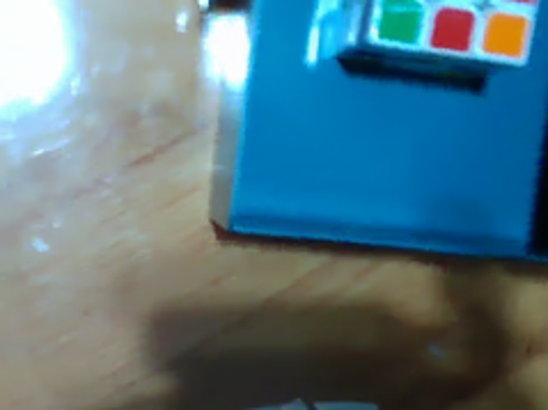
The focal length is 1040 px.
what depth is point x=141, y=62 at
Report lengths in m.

It's 0.404 metres away.

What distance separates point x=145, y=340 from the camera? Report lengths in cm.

It's roughly 40.6 centimetres from the lens.

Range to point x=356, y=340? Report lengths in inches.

Approximately 16.6 inches.

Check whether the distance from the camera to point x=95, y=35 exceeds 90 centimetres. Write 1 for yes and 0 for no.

0

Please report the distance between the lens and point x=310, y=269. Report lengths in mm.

417 millimetres, roughly.

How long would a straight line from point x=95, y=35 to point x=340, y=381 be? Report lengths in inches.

approx 6.6 inches

